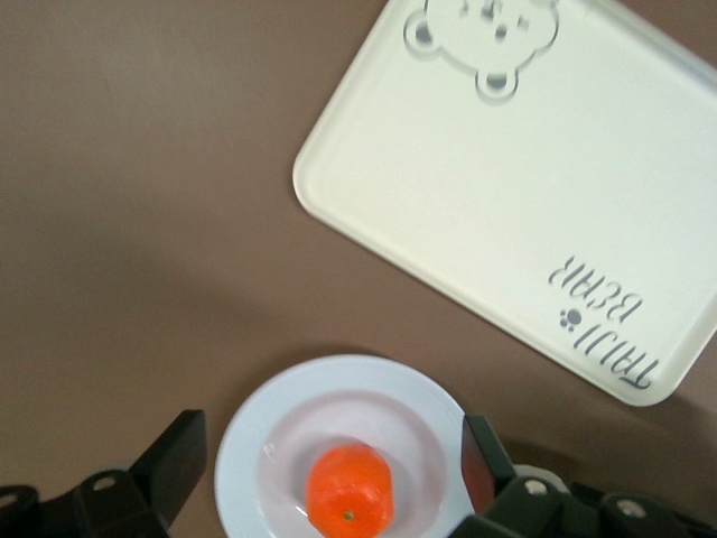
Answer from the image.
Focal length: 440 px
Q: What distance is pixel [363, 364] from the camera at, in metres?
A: ~0.351 m.
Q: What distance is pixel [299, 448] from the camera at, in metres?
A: ~0.371 m.
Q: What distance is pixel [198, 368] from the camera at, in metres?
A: ~0.372 m.
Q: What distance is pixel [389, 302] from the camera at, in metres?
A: ~0.371 m.
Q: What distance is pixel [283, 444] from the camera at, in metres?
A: ~0.366 m.
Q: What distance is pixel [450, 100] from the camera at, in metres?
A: ~0.352 m.
